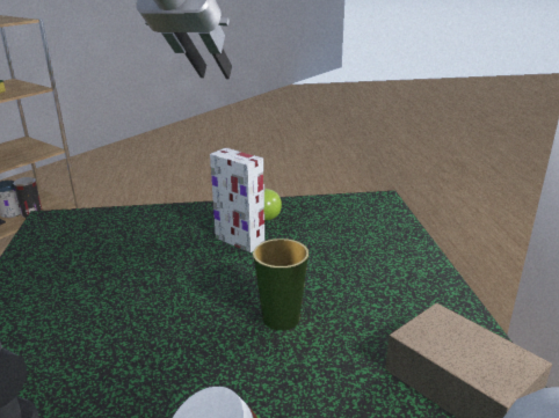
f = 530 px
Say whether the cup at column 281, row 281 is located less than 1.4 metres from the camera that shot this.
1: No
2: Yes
2

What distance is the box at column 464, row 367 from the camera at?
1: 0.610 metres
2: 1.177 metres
1

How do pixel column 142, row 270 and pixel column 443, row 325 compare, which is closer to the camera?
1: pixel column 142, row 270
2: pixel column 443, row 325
2

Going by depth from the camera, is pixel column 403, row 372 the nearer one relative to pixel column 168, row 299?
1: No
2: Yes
2

